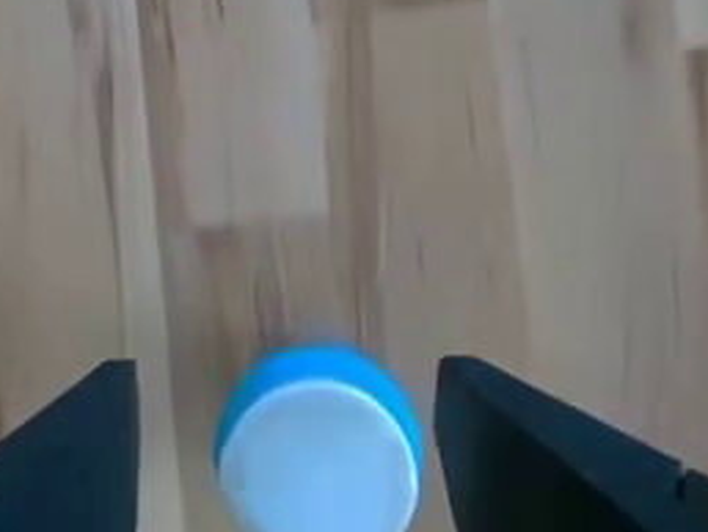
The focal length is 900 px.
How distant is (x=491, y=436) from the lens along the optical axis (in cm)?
9.1

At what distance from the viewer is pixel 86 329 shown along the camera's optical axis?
0.719 feet

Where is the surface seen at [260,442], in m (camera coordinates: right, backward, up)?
(-0.013, -0.118, -0.023)

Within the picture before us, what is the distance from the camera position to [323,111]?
0.22m

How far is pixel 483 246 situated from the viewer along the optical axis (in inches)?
8.80

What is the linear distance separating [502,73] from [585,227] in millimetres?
43

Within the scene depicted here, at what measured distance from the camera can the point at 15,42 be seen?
22.1 cm

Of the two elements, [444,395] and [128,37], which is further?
[128,37]

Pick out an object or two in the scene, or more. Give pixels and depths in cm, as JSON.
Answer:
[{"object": "white cap", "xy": [318, 464], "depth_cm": 11.9}]

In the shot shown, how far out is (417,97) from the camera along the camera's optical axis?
8.83 inches

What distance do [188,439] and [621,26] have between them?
14.7 centimetres

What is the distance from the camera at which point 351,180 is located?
0.22 m

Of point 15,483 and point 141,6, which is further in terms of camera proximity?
point 141,6

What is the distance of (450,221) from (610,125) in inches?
1.76

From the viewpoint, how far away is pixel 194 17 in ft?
0.73

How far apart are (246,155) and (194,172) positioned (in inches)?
0.55

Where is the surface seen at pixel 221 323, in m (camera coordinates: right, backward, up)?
(-0.034, -0.220, -0.014)

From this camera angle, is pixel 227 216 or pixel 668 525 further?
pixel 227 216
